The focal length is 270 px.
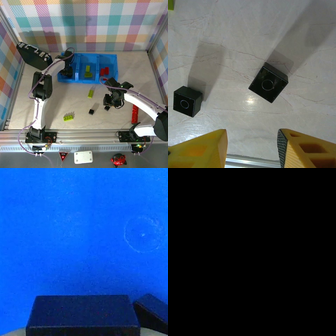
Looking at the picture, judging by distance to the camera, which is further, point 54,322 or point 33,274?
point 33,274

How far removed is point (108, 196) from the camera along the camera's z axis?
0.362ft

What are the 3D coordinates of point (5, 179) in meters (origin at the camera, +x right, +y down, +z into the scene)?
(-0.033, -0.030, 0.111)

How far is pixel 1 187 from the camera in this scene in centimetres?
11.2

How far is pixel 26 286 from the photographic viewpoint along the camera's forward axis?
12.1cm

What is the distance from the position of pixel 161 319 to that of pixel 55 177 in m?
0.07

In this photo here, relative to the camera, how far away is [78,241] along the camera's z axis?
11.5 cm

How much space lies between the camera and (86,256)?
0.381ft

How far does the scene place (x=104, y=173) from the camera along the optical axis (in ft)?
0.36

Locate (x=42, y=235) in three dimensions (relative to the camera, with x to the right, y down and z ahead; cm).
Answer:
(-1.7, -0.7, 11.6)

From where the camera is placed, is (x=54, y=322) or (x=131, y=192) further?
(x=131, y=192)

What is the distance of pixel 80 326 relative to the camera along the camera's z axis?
0.07m

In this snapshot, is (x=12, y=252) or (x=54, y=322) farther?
(x=12, y=252)

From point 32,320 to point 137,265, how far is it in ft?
0.18

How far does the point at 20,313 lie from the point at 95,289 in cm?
3.6

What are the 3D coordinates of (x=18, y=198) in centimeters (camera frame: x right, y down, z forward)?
(-2.7, -2.2, 11.3)

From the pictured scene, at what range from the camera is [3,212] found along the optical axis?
0.377ft

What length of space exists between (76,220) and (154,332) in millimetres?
53

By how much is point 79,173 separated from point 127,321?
6.2 cm

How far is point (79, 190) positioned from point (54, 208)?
0.01 meters

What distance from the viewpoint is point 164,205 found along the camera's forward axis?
109 mm
